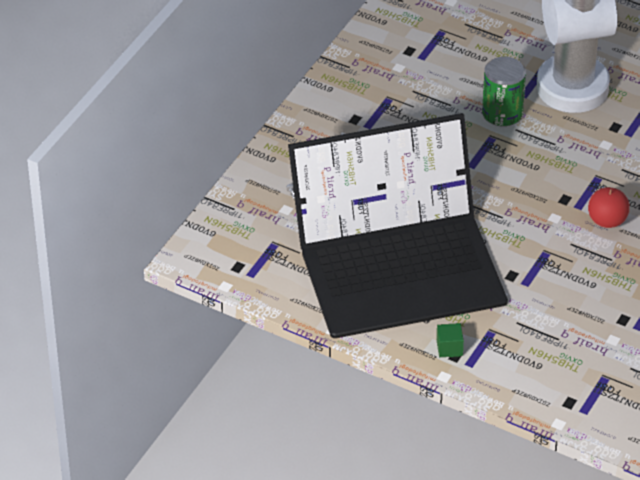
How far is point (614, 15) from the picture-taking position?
192.27 inches

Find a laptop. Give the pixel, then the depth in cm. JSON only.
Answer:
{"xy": [392, 226], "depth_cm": 478.5}

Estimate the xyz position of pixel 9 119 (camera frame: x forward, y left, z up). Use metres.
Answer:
(6.263, 0.701, 0.272)

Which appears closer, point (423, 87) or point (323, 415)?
point (423, 87)

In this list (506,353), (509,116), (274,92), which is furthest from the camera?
(274,92)

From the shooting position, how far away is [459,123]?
4.75m

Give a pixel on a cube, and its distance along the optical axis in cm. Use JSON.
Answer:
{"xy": [449, 340], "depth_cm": 457.8}

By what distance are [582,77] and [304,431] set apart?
3.482ft

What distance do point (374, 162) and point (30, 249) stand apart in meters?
1.44

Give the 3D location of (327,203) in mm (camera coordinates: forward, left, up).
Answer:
(4745, -13, 62)

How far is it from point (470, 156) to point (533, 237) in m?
0.23

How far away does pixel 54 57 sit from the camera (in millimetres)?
6407

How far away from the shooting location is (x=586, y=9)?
4870 mm

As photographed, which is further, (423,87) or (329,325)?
(423,87)

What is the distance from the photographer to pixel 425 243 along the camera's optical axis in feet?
15.65

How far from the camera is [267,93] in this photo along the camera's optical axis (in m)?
5.48

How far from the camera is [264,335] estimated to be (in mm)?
5808

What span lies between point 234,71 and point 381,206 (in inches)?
25.54

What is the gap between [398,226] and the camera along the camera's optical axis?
4.79 metres
